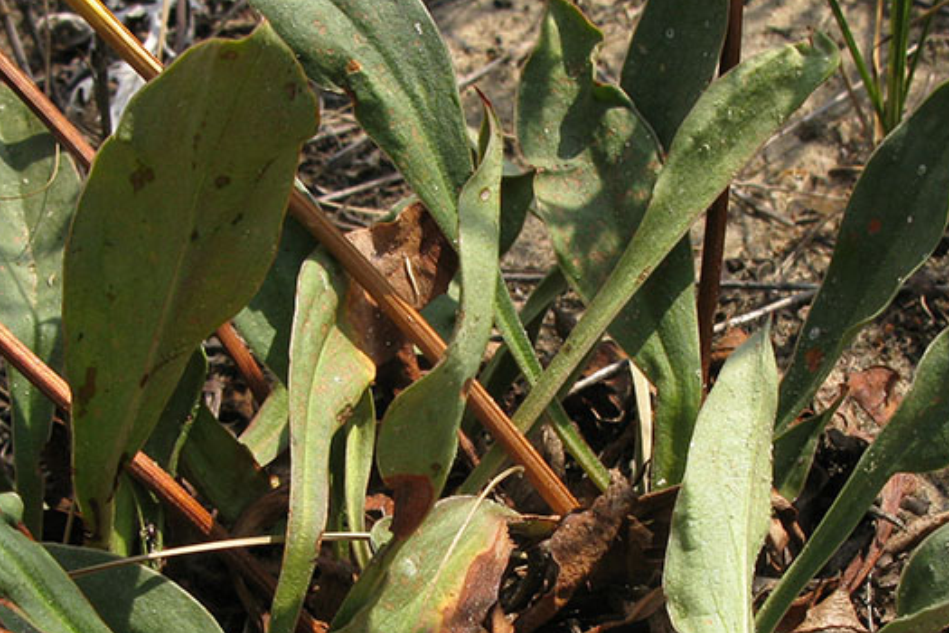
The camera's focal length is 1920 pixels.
Depth-wise, which is further back, the spot at 364,322 or the spot at 219,80? Tell me briefly.
Answer: Farther: the spot at 364,322
How far away from the viewer does the green leaf with spots at 176,239 sit in m? Tell me briefly.
Answer: I'd estimate 0.338 m.
I'd like to know the distance between the spot at 649,116 and the green leaf with spots at 176,239. Answer in m. Tell me briefly.
Answer: roughly 0.112 m
What's the range from the camera to the spot at 823,176 in m? Tell me briefly.
Answer: Roughly 0.474 m.
Estimate the real-world distance between the spot at 823,176 and the spot at 364,322. Answer in m. Tell me briefly.
Answer: 0.148 m or so.
Looking at this photo, what's the depth of the spot at 649,116 in m? Tell me briefly.
Answer: I'd say 0.397 m.
